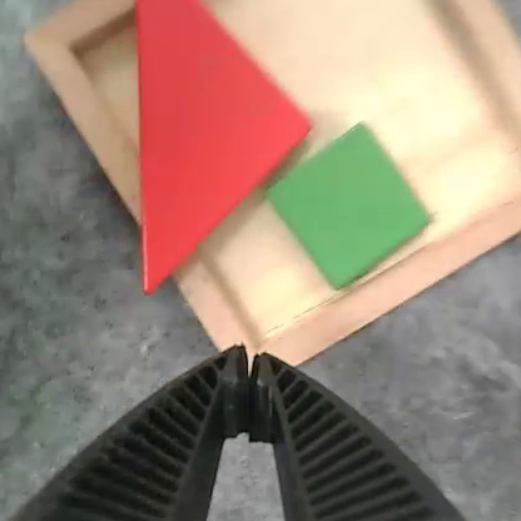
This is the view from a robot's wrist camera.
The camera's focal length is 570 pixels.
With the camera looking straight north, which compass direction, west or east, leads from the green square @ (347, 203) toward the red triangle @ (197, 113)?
West
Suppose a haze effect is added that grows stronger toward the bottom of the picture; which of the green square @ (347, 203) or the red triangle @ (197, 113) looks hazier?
The green square
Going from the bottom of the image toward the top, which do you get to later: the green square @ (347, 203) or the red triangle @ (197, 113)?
The red triangle
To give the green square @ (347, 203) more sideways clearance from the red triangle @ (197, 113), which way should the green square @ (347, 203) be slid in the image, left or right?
Right
